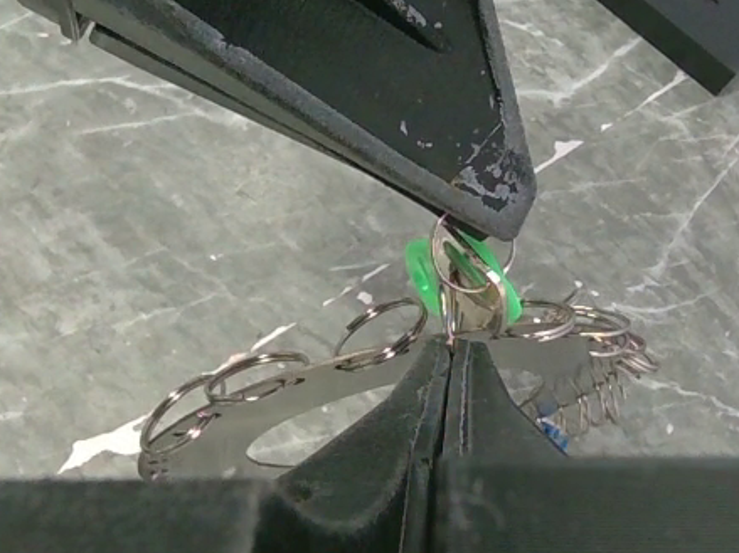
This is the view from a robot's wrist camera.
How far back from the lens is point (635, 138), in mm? 453 millimetres
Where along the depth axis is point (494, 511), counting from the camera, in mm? 32 millimetres
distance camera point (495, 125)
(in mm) 128 millimetres
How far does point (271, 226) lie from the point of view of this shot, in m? 0.386 metres
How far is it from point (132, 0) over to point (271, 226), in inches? 11.6 inches
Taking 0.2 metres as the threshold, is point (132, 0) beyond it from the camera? no
